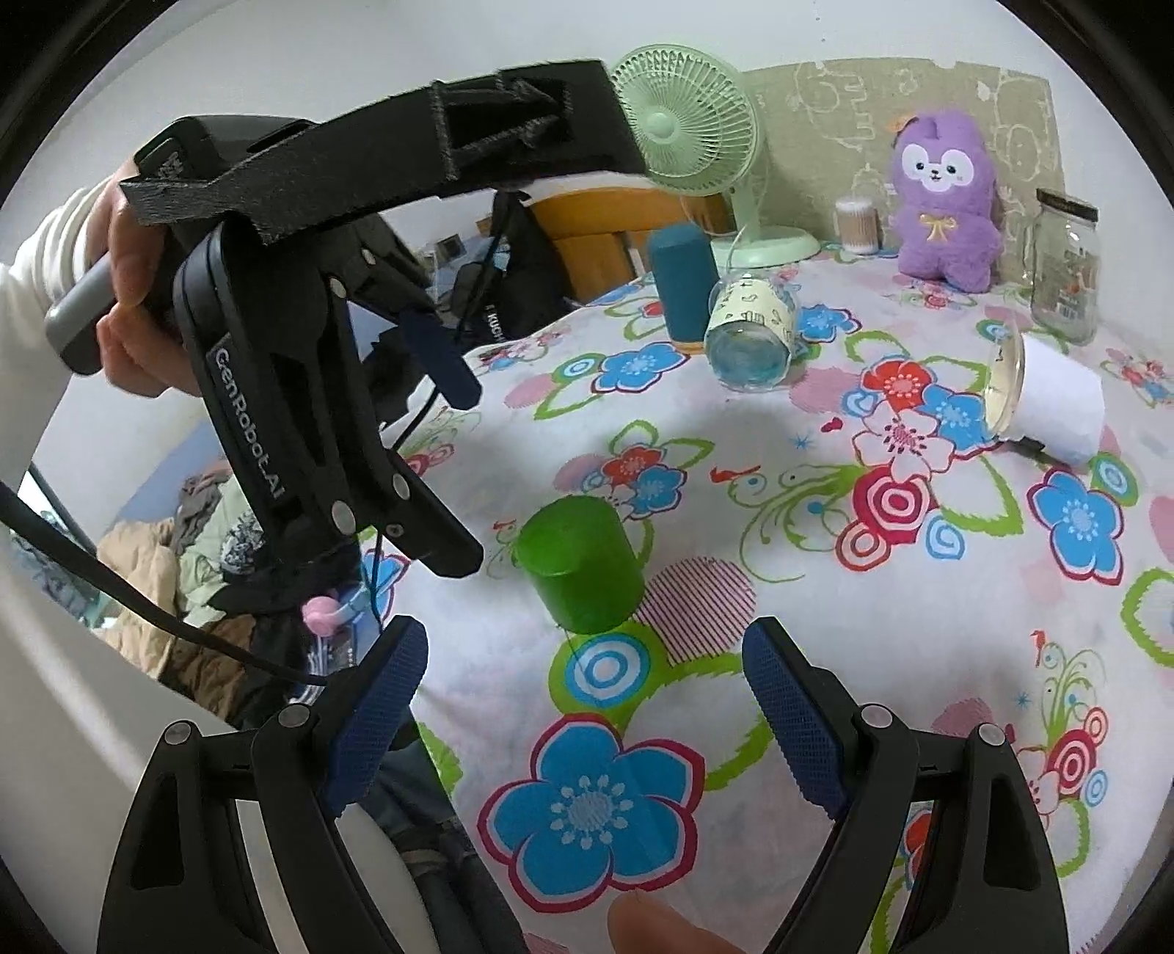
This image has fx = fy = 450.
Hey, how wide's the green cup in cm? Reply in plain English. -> 5 centimetres or so.
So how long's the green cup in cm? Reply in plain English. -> around 7 centimetres
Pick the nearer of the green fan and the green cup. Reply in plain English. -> Looks like the green cup.
